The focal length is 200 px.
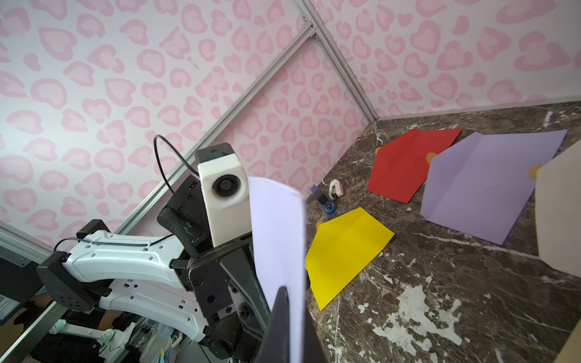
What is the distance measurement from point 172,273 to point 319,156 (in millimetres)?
639

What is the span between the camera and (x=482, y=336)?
0.257m

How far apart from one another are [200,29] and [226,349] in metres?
0.782

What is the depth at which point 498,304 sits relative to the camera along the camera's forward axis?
0.871 feet

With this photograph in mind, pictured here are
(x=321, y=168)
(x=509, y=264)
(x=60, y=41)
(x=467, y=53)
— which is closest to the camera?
(x=509, y=264)

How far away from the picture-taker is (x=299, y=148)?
0.780m

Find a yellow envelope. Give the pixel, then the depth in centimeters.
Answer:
[342,251], 49.6 centimeters

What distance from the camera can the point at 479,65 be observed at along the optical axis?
0.450 m

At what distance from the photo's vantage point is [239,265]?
0.158m

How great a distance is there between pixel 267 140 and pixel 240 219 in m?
0.585

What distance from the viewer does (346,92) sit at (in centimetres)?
79.5

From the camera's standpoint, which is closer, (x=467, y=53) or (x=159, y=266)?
(x=159, y=266)

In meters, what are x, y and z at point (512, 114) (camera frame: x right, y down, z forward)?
(0.464, -0.131, 0.419)

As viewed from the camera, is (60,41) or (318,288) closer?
(318,288)

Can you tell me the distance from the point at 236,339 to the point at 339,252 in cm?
29.8

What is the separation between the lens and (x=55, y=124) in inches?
21.17

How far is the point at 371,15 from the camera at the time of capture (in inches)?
21.62

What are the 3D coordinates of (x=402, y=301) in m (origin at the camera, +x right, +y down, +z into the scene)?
(0.194, 0.188, 0.343)
